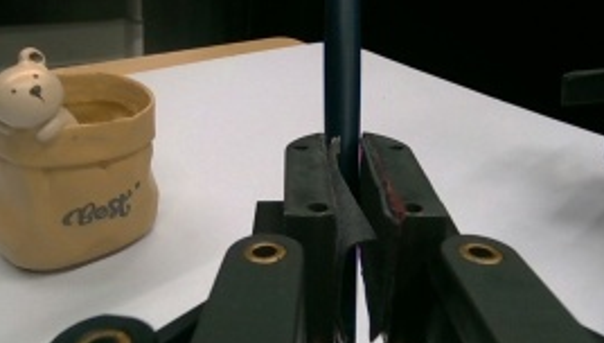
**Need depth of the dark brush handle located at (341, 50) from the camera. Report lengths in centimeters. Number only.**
9.2

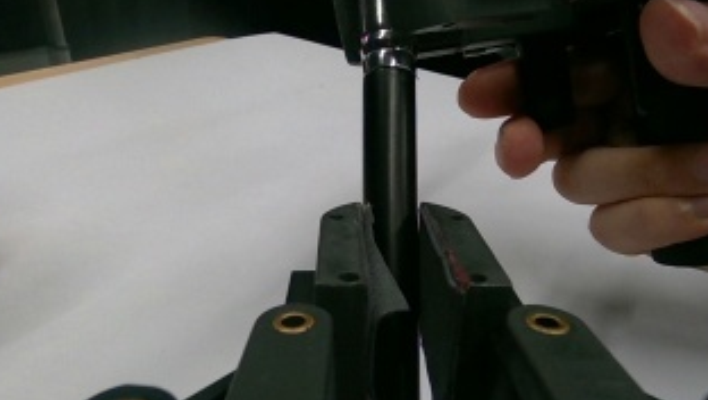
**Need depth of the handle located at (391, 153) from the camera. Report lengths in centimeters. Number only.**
9.6

